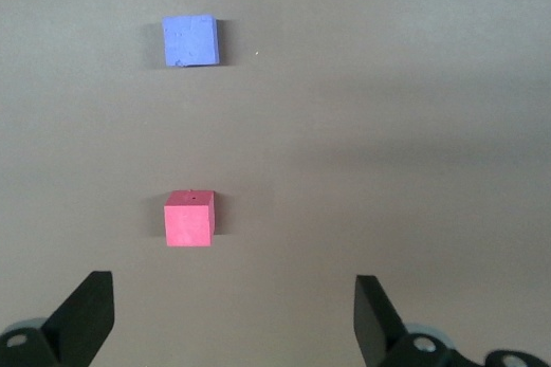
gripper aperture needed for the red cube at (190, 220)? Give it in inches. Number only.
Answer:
3
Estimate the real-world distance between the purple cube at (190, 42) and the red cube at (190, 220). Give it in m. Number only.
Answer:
0.23
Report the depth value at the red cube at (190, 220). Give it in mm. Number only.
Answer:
550
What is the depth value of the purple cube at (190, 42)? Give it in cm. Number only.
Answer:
50
